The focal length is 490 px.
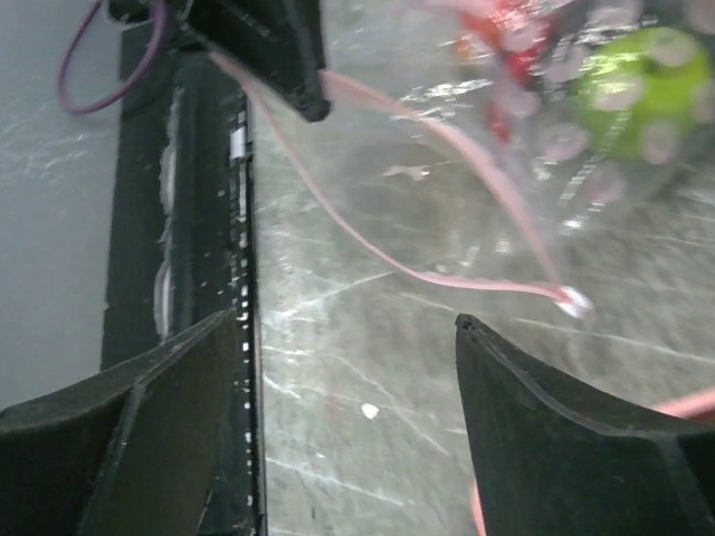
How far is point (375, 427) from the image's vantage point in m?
0.309

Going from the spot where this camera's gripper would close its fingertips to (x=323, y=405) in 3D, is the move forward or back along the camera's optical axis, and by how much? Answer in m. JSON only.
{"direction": "forward", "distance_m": 0.171}

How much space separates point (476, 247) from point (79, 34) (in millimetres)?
464

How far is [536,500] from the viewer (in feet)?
0.268

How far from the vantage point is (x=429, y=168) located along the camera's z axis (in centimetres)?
36.7

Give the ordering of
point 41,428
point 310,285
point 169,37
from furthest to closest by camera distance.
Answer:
point 169,37
point 310,285
point 41,428

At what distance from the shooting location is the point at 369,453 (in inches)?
11.98

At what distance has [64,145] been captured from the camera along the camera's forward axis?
1.464 feet

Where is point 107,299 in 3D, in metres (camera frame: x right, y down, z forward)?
(-0.194, 0.025, 0.377)

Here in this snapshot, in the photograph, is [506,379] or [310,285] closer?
[506,379]

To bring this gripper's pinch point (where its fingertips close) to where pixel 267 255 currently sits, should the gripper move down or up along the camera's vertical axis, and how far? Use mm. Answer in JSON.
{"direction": "up", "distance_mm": 28}

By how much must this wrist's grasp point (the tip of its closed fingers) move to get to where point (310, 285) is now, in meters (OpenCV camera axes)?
(-0.030, -0.005, 0.203)

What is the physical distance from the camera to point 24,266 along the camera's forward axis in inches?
15.99

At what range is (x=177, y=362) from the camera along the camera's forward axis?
0.105 meters

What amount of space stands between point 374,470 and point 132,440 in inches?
9.44

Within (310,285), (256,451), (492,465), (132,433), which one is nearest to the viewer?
(132,433)

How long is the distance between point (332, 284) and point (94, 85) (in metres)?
0.325

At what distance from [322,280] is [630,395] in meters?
0.211

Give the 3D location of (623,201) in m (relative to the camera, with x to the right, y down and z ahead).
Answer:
(0.183, -0.046, 0.329)

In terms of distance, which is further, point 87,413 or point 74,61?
point 74,61

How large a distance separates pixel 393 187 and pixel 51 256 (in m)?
0.290

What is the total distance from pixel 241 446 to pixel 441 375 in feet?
0.457

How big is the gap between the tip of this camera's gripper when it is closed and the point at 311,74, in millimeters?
149

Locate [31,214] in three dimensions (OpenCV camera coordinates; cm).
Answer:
(-28.6, -4.7, 42.5)

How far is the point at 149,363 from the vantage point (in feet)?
0.337

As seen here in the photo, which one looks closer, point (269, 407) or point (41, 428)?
point (41, 428)

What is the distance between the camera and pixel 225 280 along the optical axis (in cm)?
36.6
